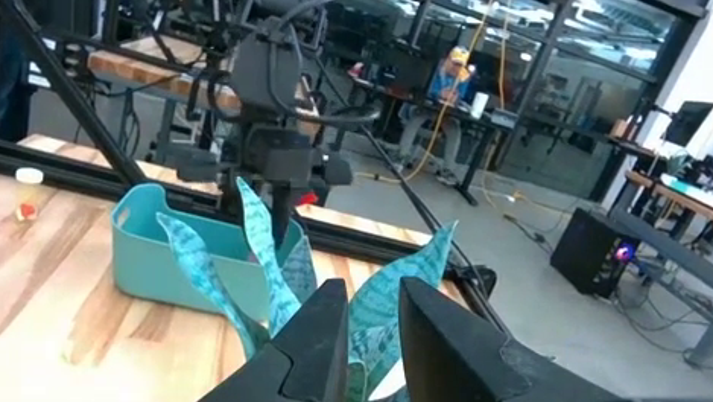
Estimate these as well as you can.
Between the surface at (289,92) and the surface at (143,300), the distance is 27 centimeters.
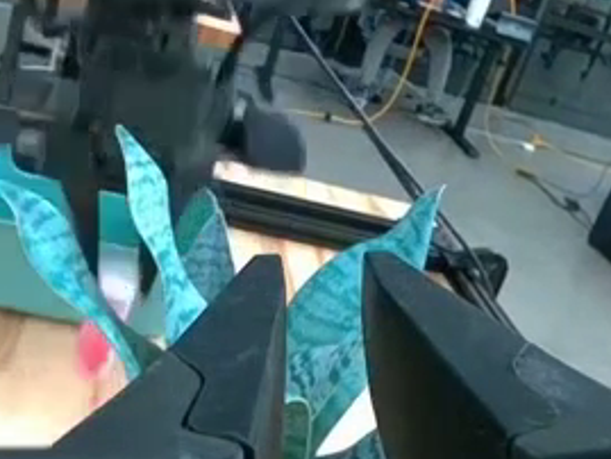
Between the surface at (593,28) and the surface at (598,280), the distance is 256 centimeters.
